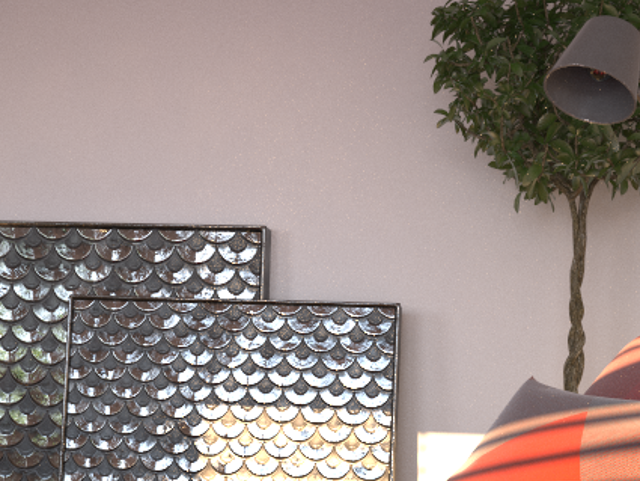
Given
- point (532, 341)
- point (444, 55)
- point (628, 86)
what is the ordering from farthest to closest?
point (532, 341)
point (444, 55)
point (628, 86)

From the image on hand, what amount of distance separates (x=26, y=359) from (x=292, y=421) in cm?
89

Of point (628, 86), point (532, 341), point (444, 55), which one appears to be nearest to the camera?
point (628, 86)

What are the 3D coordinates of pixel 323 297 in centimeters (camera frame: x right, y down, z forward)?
(1, 18, 419)

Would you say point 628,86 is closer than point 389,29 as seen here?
Yes

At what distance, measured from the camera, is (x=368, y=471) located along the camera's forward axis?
12.9 ft

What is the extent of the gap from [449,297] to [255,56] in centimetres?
97

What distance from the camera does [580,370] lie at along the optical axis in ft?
12.2

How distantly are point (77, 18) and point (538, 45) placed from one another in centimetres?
152

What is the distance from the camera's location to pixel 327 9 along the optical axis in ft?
13.9

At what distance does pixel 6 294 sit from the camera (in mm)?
4230

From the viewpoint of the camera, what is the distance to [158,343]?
407cm

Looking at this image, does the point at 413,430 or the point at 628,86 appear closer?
the point at 628,86

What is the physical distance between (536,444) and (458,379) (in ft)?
7.20

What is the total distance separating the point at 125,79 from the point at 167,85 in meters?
0.14

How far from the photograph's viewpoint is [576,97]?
2858 millimetres

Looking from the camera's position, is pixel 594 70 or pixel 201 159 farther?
pixel 201 159

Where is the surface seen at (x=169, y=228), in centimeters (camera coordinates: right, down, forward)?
(-47, -4, 417)

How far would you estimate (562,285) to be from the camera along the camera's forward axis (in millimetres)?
4091

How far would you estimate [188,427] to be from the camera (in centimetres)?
401

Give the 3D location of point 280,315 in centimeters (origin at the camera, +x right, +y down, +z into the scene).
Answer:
(-12, 23, 403)

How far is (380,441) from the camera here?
155 inches

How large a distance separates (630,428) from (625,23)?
3.90 feet
